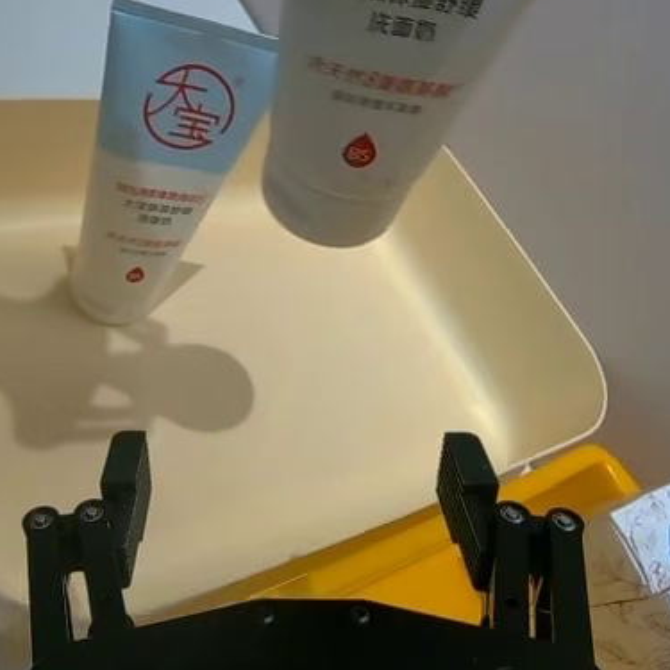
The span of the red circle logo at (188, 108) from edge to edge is 4cm.
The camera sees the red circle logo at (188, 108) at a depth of 29cm.
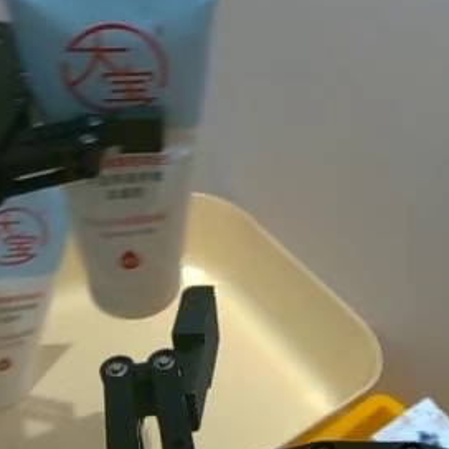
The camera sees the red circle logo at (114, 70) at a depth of 24cm.
